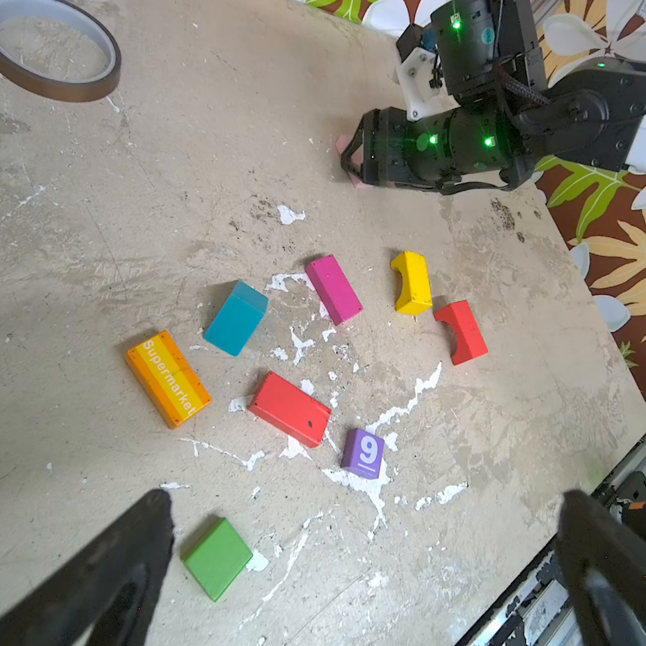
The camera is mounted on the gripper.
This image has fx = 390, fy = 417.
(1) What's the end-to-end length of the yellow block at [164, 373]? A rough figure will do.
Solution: about 0.06 metres
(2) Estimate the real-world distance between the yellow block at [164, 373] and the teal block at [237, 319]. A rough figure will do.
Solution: about 0.06 metres
